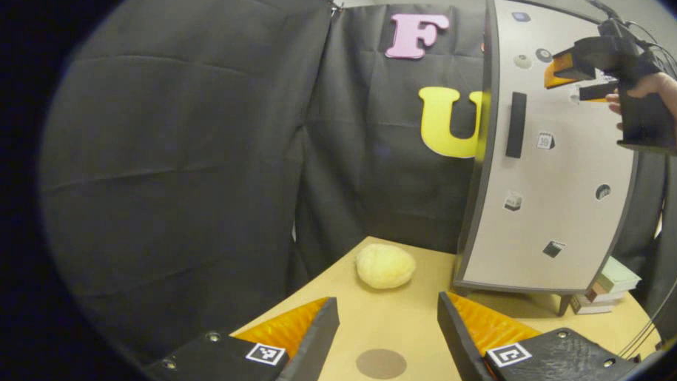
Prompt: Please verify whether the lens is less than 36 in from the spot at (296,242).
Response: no

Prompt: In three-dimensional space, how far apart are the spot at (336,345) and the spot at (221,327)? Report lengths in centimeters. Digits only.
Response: 75.0

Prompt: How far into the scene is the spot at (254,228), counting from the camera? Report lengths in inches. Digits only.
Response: 37.4

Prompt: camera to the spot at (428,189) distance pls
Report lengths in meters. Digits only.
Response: 0.895

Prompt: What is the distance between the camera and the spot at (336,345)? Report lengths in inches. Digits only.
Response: 17.0

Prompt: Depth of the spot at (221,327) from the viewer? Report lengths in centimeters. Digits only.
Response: 82.1

